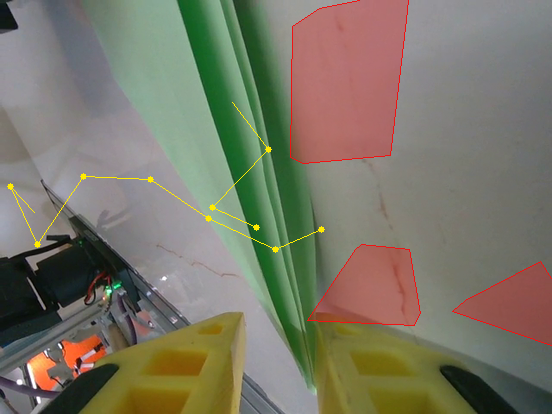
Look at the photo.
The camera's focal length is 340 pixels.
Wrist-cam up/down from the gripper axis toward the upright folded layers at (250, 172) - Up.
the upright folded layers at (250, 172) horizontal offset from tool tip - Left: 7 millimetres.
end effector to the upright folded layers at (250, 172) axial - 11 millimetres.
